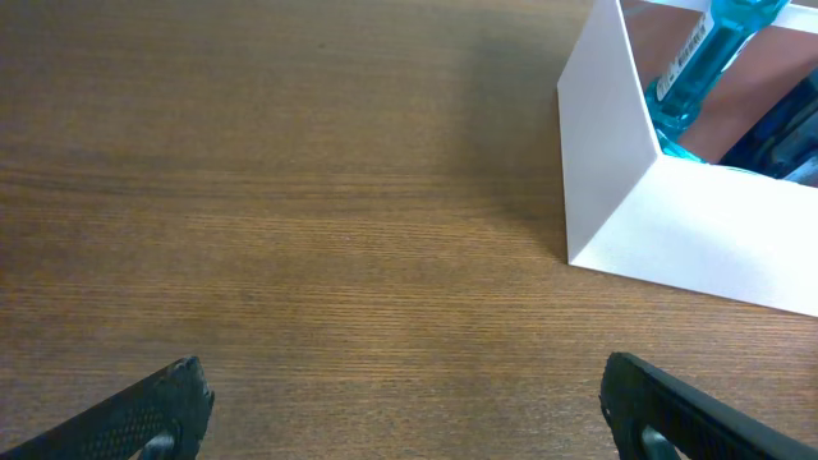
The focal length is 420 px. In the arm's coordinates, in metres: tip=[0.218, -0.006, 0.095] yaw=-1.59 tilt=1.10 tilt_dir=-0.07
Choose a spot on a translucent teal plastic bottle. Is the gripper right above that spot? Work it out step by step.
Translucent teal plastic bottle: at (734, 19)
Spot straight below the gripper: (382, 453)
Gap right in the image ≈ 0.187 m
Gap up in the image ≈ 0.212 m
Image right, in the arm's axes = (cos(yaw), sin(yaw)) = (cos(-1.59), sin(-1.59)) = (-0.019, -1.000)
Image up, in the arm's axes = (-sin(yaw), cos(yaw)) = (1.000, -0.019)
Move = gap right * image right + gap up * image up = 0.187 * (-0.019, -1.000) + 0.212 * (1.000, -0.019) = (0.208, -0.191) m
New position = tip + move = (0.218, -0.006) + (0.208, -0.191) = (0.426, -0.197) m
Distance to move = sqrt(0.208^2 + (-0.191)^2) = 0.282 m
Lined up (within 0.02 m)? 0.282 >= 0.02, so no
